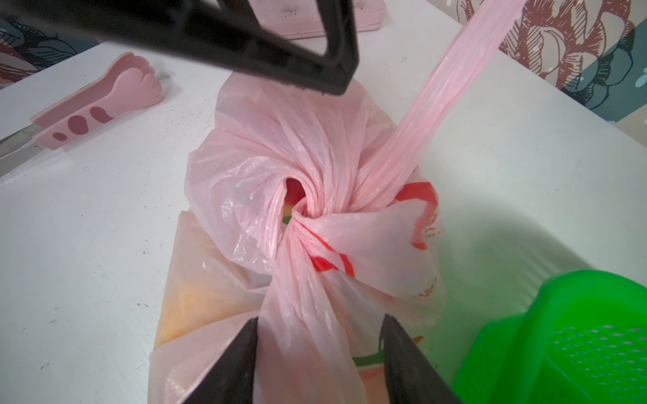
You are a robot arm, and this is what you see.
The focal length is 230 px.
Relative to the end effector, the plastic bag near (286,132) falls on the left.
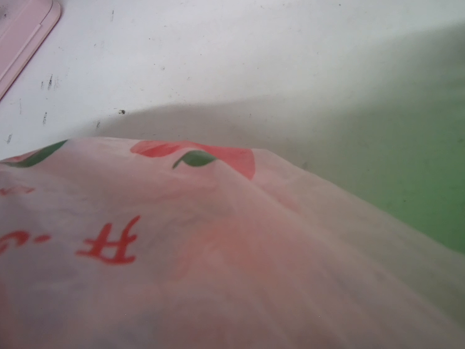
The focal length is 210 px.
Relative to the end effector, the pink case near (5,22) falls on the left.
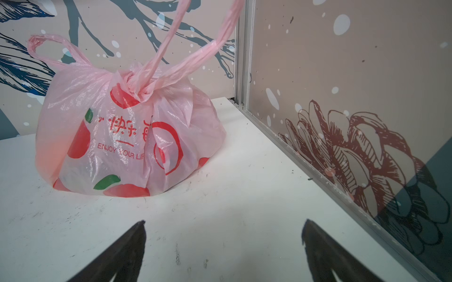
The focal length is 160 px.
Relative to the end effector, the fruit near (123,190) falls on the left.
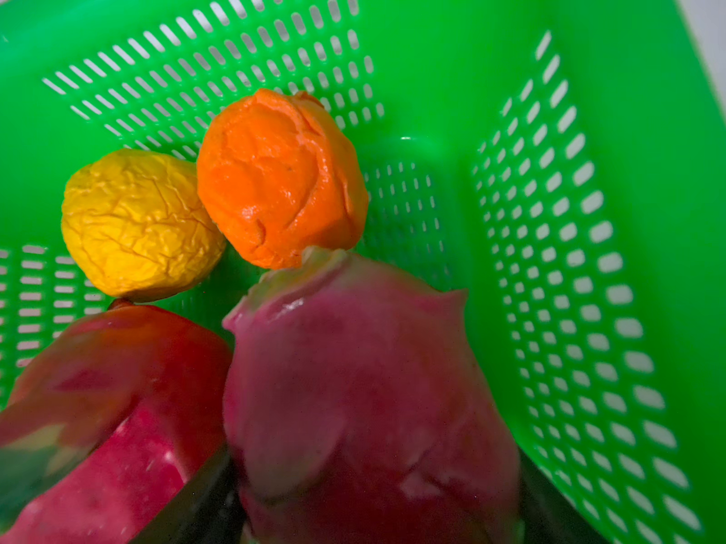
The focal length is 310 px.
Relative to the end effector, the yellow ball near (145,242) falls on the left.
